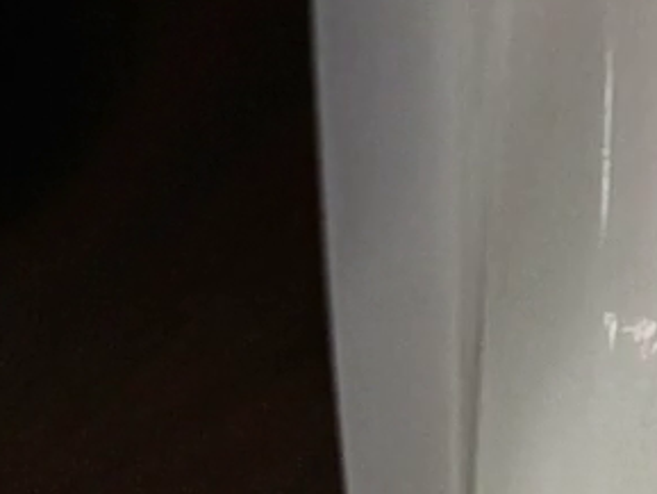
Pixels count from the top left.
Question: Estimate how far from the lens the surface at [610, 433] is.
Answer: That's 6.3 inches.

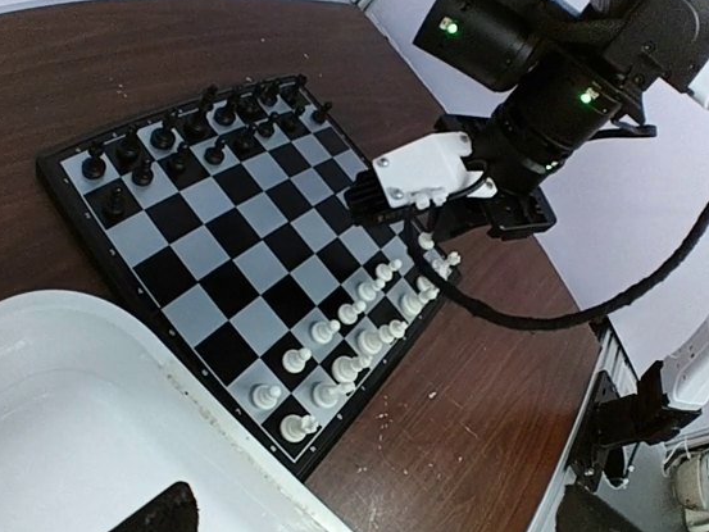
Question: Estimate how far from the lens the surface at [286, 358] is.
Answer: That's 11.0 inches.

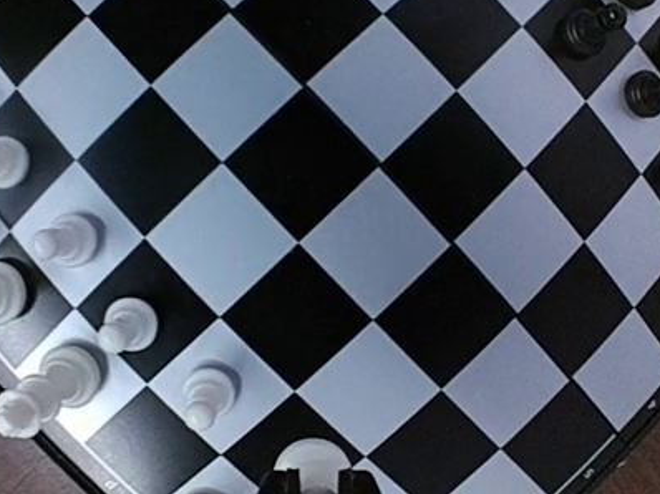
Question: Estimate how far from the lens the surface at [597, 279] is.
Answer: That's 6.7 inches.

